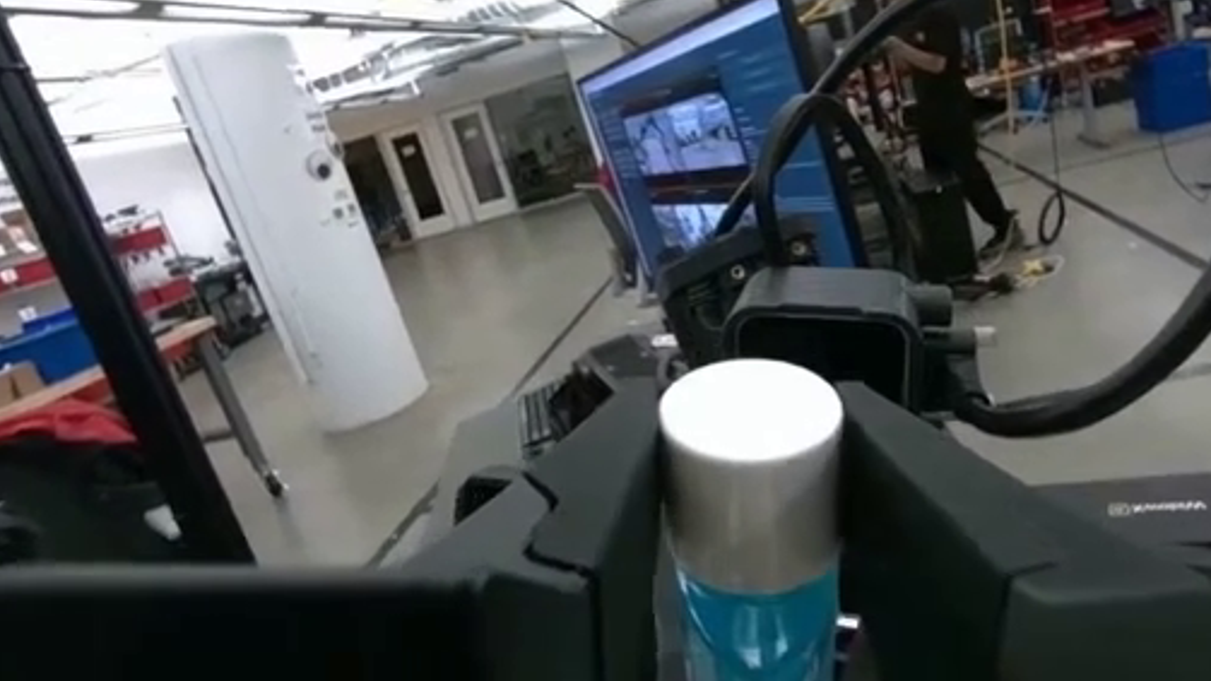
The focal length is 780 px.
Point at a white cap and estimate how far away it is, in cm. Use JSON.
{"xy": [749, 410], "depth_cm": 9.5}
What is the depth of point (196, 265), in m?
5.65
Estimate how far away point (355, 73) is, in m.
5.80
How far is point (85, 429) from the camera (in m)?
1.91
